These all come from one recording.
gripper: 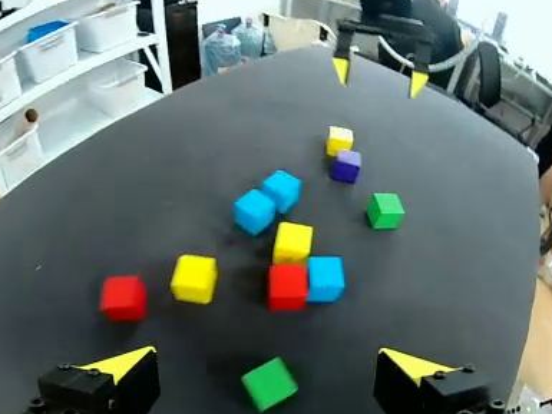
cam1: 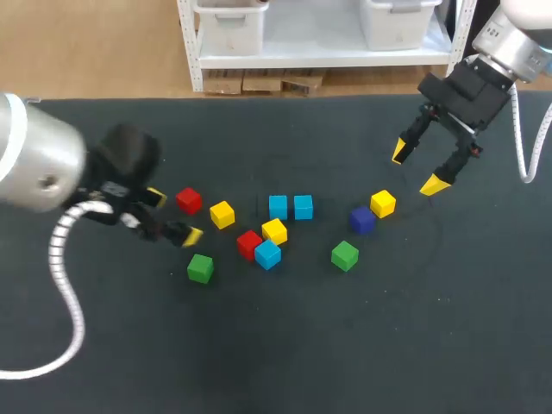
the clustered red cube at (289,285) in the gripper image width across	33 mm
